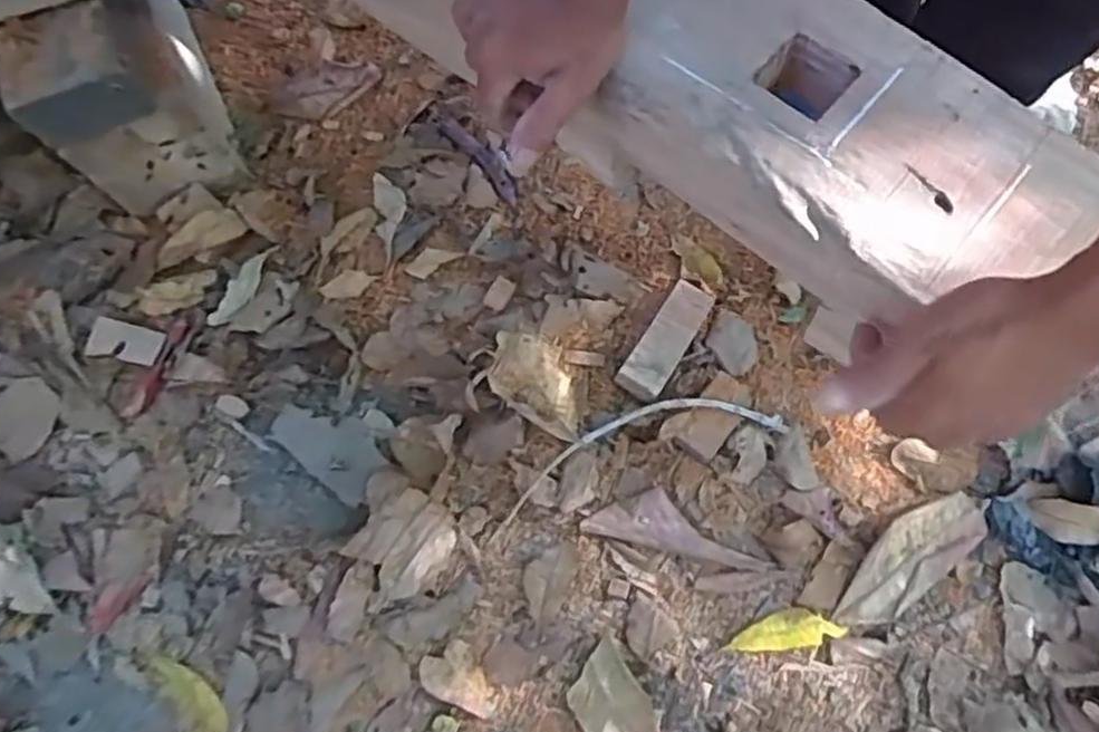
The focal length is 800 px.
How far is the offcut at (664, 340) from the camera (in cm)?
94.8
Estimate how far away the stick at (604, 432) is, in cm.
88.8
